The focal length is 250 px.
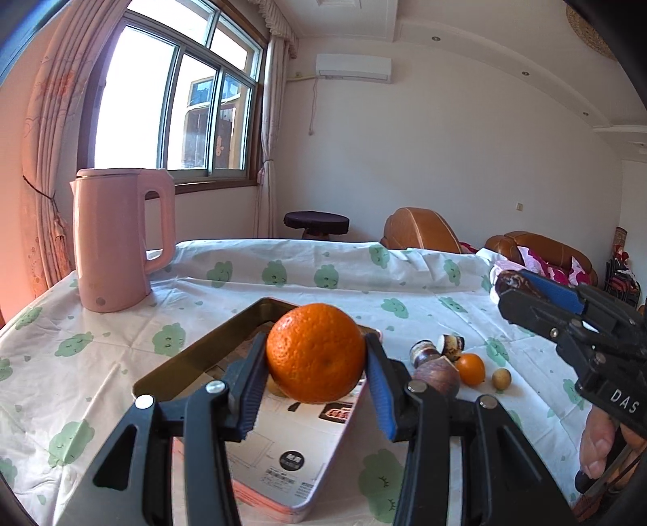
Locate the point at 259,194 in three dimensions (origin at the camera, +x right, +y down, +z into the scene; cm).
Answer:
(-56.7, -81.3, 230.0)

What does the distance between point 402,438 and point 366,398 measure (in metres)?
0.171

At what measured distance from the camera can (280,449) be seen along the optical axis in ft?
0.518

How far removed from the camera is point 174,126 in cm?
116.5

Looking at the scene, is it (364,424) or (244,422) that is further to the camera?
(364,424)

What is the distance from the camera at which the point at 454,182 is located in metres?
2.187

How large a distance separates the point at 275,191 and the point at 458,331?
7.649 ft

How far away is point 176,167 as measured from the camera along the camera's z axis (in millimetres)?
1323

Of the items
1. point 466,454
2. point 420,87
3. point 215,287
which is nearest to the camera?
point 466,454

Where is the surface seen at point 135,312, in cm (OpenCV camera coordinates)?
(-27.4, 5.3, 29.9)

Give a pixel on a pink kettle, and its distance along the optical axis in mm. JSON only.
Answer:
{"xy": [117, 239], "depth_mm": 273}

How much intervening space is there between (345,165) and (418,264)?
2.191 m

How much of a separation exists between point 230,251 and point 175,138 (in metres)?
1.371

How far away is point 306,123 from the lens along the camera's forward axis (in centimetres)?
226.6

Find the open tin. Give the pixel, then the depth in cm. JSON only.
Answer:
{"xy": [194, 355], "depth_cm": 20.1}

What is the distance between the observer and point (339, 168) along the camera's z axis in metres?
2.388

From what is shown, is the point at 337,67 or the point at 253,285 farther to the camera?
the point at 337,67

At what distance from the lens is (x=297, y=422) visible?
0.185 m

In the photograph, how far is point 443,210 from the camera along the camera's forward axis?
2.324 meters
